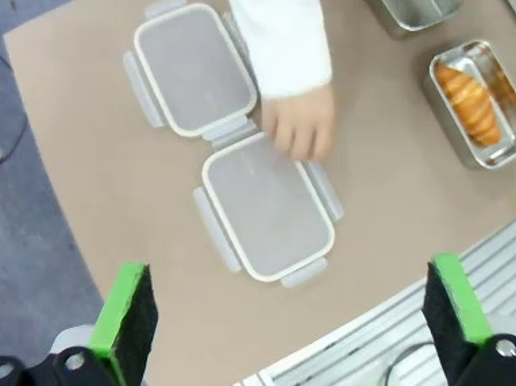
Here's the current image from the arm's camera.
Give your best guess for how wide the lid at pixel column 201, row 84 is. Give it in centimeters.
roughly 13.1 cm

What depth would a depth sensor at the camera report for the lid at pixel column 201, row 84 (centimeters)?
roughly 67.6 cm

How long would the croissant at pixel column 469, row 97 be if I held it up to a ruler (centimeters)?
roughly 13.1 cm

